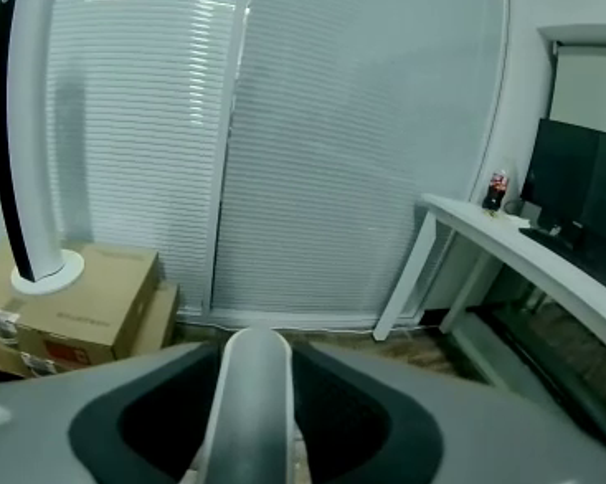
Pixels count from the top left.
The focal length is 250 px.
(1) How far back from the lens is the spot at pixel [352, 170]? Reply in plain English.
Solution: The spot at pixel [352, 170] sits 36.6 inches from the camera.
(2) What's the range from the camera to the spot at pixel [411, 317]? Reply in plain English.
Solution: The camera sees the spot at pixel [411, 317] at a depth of 57.0 inches.
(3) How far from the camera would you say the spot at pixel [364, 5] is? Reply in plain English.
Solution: The camera depth at the spot at pixel [364, 5] is 25.7 inches.
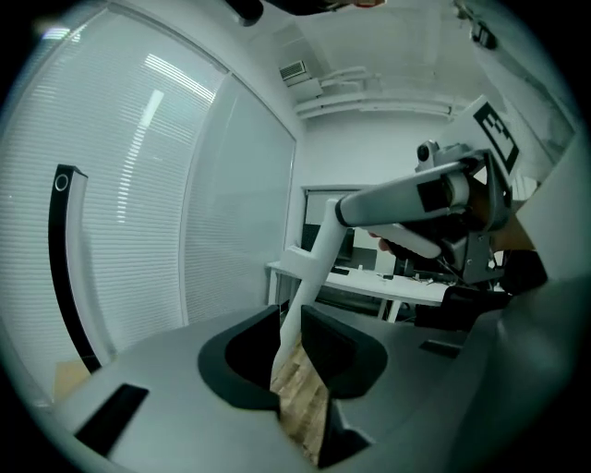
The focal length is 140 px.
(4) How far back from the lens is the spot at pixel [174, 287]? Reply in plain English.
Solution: The spot at pixel [174, 287] sits 25.8 inches from the camera.
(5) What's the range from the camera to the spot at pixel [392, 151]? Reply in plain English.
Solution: The camera sees the spot at pixel [392, 151] at a depth of 54.4 inches.
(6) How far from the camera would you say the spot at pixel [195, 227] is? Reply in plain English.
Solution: The camera depth at the spot at pixel [195, 227] is 30.2 inches.
